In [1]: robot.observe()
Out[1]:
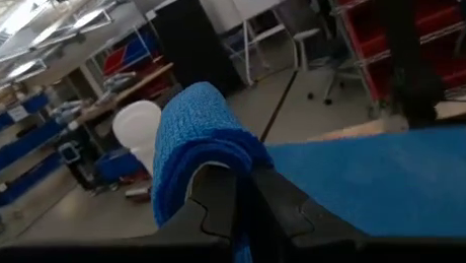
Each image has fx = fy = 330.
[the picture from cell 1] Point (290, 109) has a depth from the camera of 334 centimeters.
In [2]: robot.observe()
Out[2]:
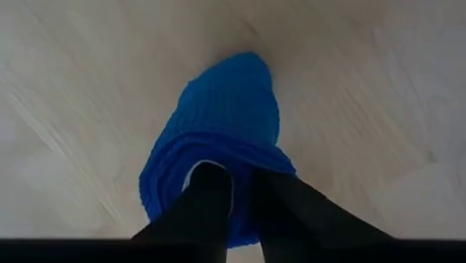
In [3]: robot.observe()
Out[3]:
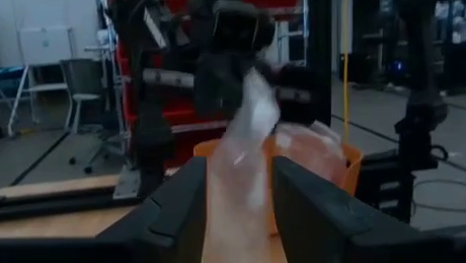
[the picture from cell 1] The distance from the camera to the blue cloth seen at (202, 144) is 9 centimeters.
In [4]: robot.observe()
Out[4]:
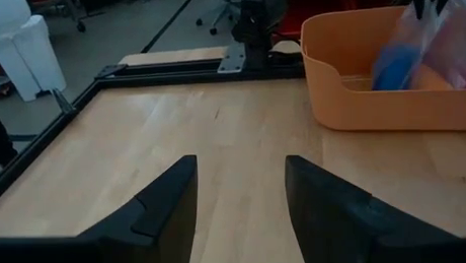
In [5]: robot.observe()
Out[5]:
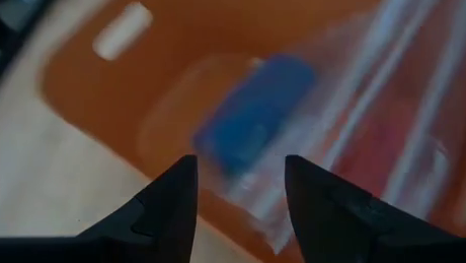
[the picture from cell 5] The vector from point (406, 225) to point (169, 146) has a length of 25 centimeters.
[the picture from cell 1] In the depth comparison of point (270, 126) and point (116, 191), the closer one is point (270, 126).
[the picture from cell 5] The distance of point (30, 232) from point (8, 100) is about 22 centimeters.
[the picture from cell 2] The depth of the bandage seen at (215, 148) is 9 centimeters.
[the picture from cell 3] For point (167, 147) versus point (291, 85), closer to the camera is point (291, 85).
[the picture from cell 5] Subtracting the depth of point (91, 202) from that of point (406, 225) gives -24 centimeters.
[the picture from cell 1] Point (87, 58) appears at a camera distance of 560 centimeters.
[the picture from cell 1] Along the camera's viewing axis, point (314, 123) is 282 centimeters out.
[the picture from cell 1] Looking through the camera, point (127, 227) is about 283 centimeters away.
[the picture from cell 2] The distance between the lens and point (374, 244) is 4 centimeters.
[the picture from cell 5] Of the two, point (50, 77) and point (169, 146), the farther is point (169, 146).
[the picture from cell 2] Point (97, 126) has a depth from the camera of 21 centimeters.
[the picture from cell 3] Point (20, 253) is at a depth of 3 centimeters.
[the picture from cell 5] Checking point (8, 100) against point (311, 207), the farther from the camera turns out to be point (8, 100).
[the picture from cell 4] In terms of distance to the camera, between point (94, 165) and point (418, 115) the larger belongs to point (94, 165).
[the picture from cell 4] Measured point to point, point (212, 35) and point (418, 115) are 260 centimeters apart.
